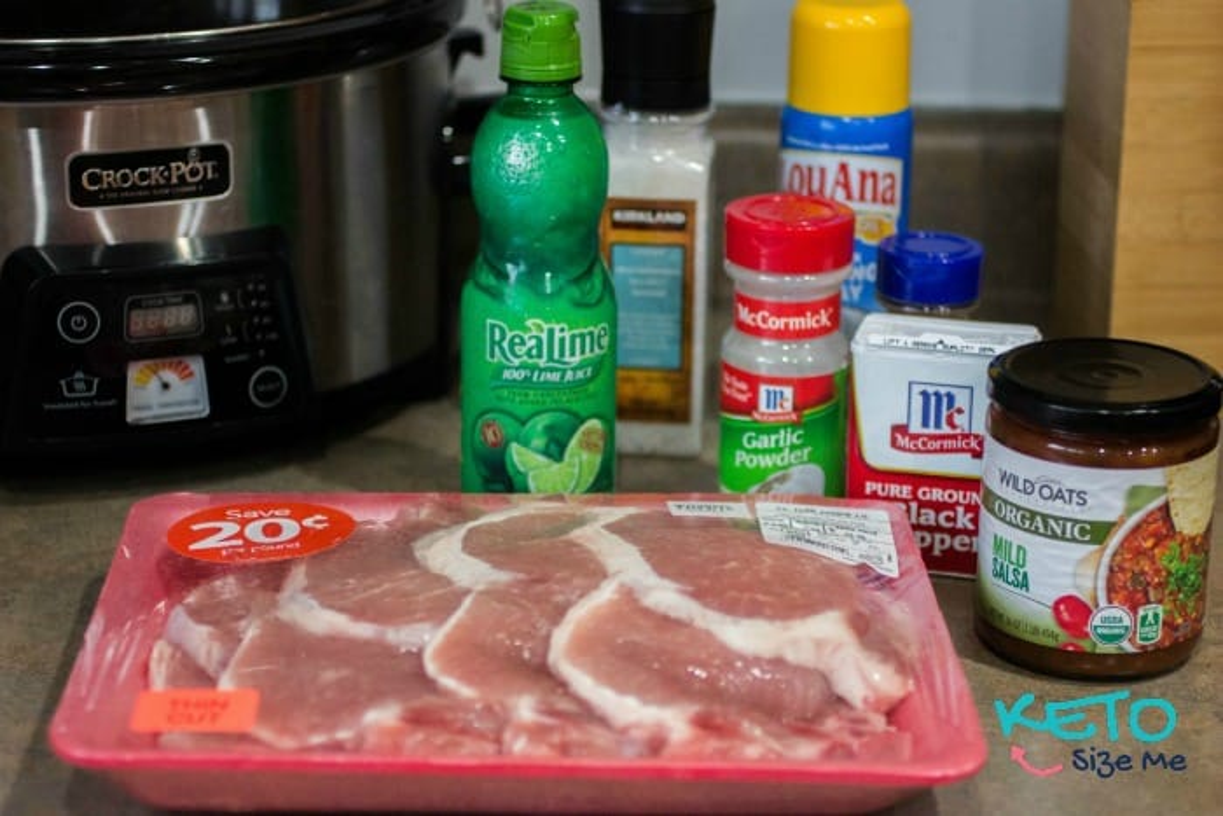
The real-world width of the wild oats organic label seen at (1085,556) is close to 9 centimetres.
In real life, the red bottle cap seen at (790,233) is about 5 centimetres long.
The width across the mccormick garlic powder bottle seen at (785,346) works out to 5 centimetres.
